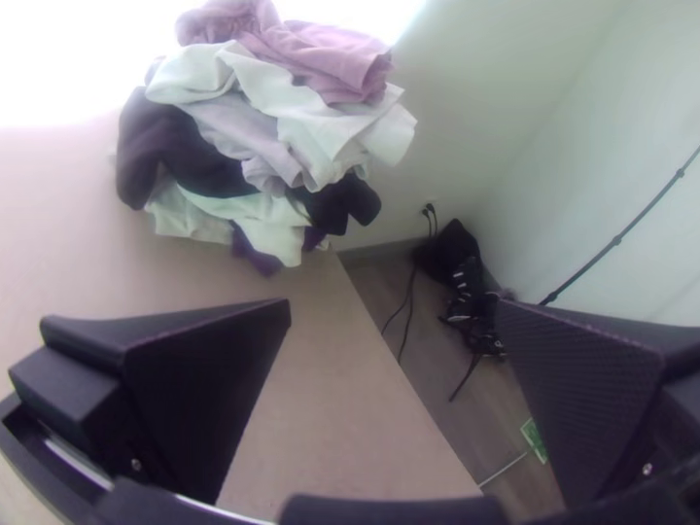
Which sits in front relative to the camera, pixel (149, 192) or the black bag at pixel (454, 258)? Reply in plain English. Between pixel (149, 192) and the black bag at pixel (454, 258), the lens is nearest to pixel (149, 192).
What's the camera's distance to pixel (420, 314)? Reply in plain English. The distance between the lens and pixel (420, 314) is 1.537 m.
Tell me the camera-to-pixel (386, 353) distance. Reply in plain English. Pixel (386, 353) is at a depth of 0.346 m.
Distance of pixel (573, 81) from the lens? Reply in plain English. Pixel (573, 81) is at a depth of 1.036 m.
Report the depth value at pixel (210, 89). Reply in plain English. The range from the camera to pixel (210, 89) is 0.267 m.
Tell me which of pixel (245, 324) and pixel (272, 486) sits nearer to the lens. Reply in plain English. Of pixel (245, 324) and pixel (272, 486), the shallower in depth is pixel (245, 324).
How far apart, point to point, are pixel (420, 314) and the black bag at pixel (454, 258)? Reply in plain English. The direct distance between pixel (420, 314) and the black bag at pixel (454, 258) works out to 0.352 m.
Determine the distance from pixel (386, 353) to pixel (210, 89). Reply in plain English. The distance of pixel (386, 353) from pixel (210, 89) is about 0.319 m.
